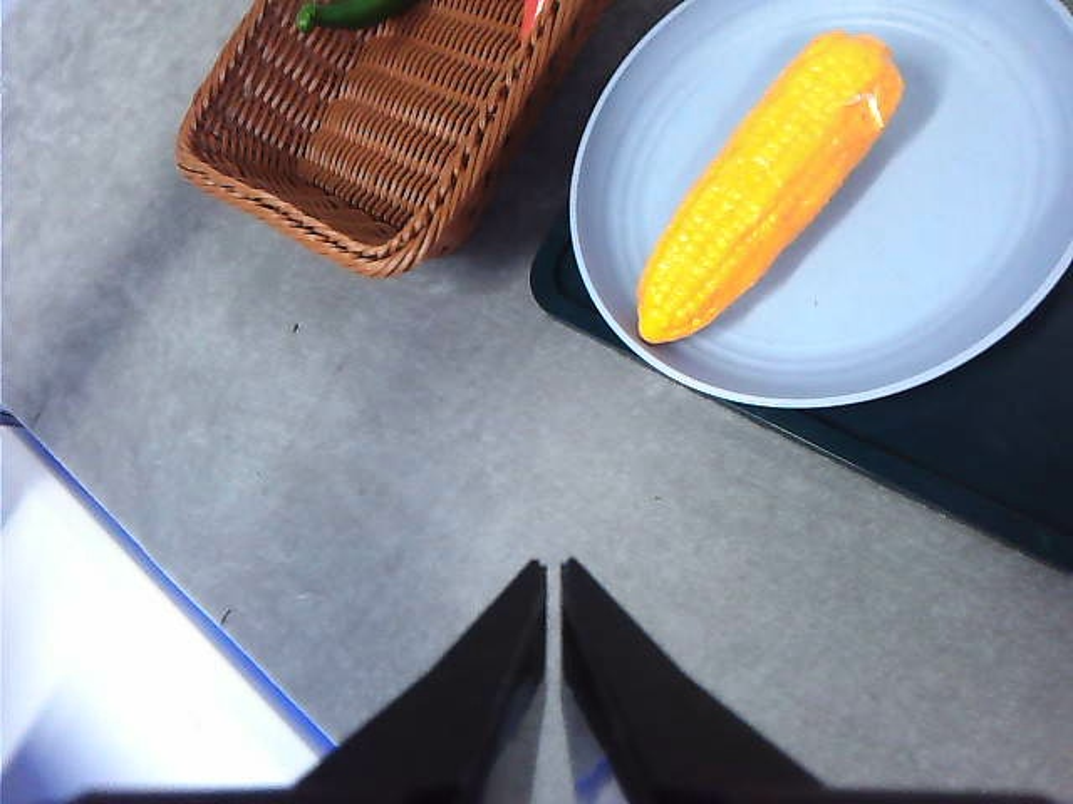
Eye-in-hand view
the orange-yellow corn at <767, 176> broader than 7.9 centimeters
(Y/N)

N.

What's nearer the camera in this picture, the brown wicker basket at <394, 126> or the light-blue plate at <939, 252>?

the light-blue plate

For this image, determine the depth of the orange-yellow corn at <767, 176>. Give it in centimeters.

Around 27.9 centimeters.

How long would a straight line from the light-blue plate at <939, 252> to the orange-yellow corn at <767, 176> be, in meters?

roughly 0.074 meters

